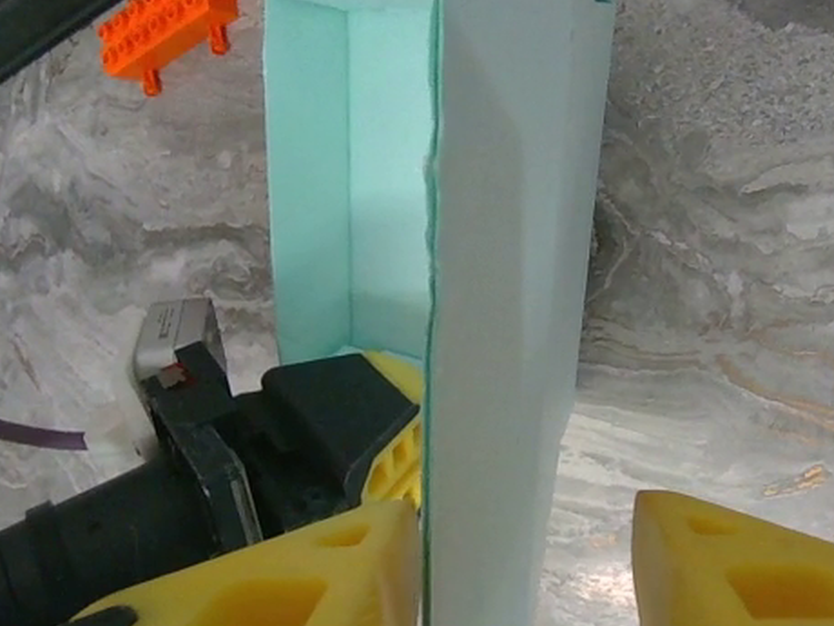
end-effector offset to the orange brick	left 6.9 in / up 1.4 in / forward 12.9 in
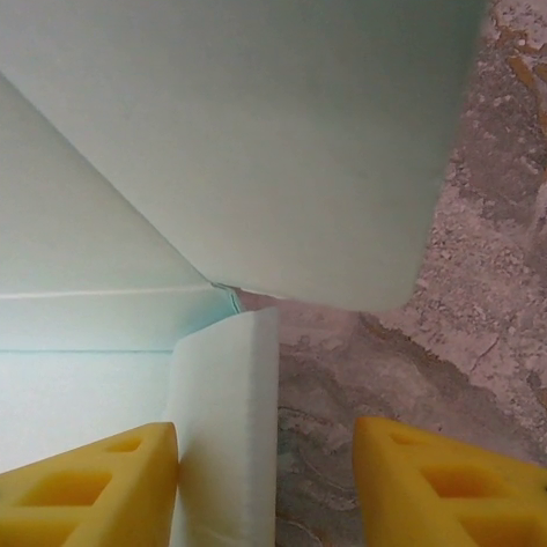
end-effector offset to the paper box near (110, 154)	left 0.9 in / up 2.3 in / back 0.2 in
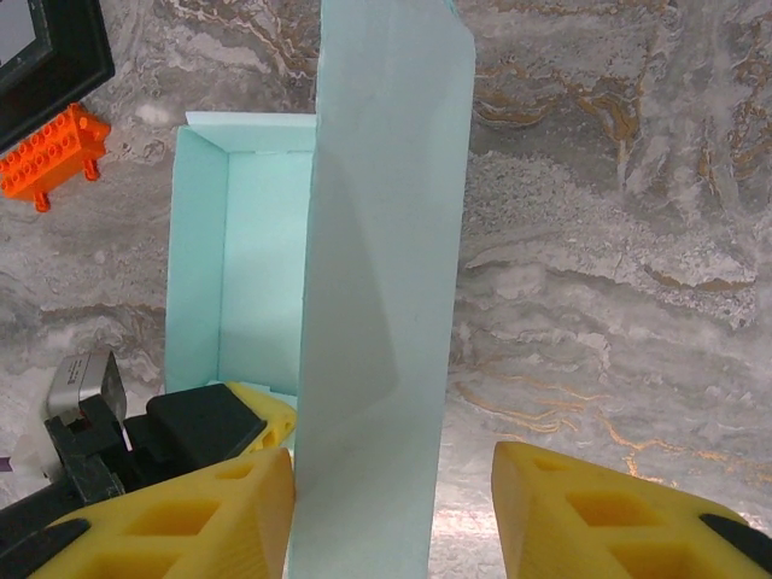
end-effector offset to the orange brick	left 8.9 in / up 0.9 in / forward 10.7 in
